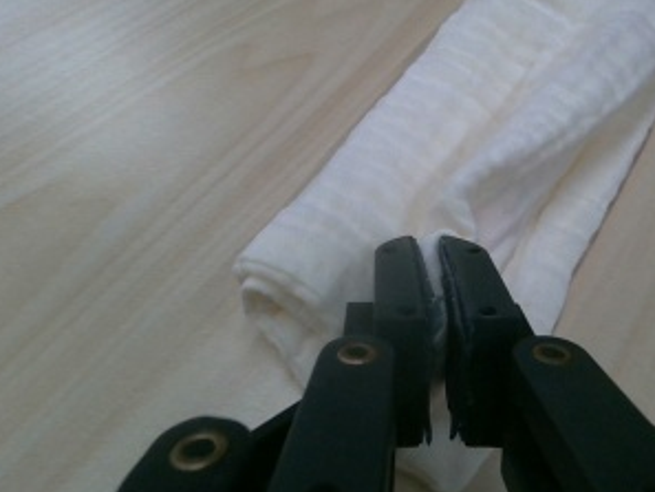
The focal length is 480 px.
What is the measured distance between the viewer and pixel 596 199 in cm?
13.1

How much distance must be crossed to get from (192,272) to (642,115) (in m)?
0.150

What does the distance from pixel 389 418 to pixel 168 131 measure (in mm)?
124

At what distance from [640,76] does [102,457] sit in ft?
0.623

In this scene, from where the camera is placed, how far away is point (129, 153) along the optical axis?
0.150m

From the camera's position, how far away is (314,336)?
9.6 cm

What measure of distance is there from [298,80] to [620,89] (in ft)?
0.350

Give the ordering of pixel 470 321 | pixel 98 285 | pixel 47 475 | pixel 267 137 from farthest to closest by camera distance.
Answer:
pixel 267 137, pixel 98 285, pixel 47 475, pixel 470 321

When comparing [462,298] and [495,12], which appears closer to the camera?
[462,298]

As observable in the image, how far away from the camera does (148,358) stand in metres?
0.117

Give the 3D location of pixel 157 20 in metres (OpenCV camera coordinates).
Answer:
(-0.061, -0.082, 0.183)

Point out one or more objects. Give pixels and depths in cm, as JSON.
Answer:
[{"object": "white fabric", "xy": [530, 124], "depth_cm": 13.0}]

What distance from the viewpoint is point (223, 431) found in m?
0.062

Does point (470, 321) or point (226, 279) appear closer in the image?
point (470, 321)

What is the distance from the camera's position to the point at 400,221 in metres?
0.111

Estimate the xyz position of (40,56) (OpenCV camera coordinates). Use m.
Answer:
(-0.097, -0.065, 0.174)

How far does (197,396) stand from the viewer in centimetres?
11.2

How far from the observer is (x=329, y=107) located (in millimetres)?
156
